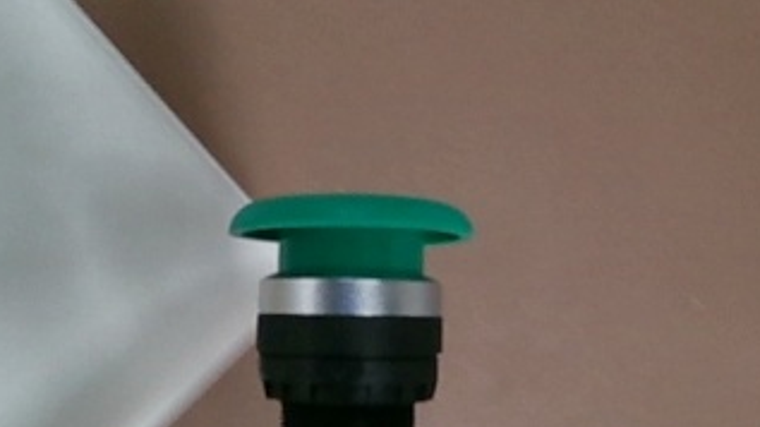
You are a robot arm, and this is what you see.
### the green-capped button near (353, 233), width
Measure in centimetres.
Around 1.2 cm

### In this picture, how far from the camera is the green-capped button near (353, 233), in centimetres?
Around 13.5 cm

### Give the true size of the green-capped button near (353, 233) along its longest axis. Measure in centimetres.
Around 3.5 cm

